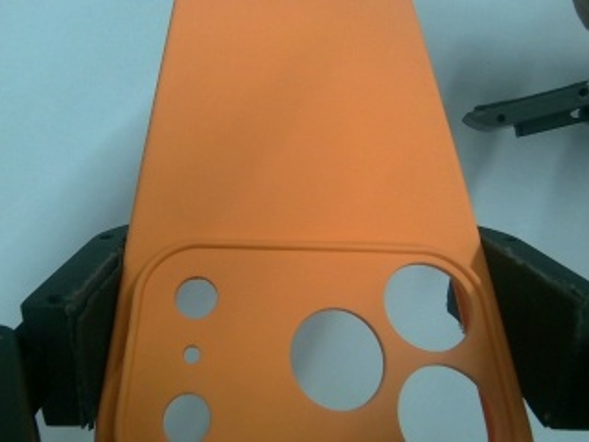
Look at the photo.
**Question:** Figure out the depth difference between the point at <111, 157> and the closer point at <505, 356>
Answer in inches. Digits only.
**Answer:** 5.2

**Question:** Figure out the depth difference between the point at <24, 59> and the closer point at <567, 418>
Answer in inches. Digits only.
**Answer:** 6.3

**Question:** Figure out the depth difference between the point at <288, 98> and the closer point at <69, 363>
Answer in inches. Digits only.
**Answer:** 1.3

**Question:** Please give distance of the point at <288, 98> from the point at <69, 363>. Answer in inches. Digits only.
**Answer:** 2.7

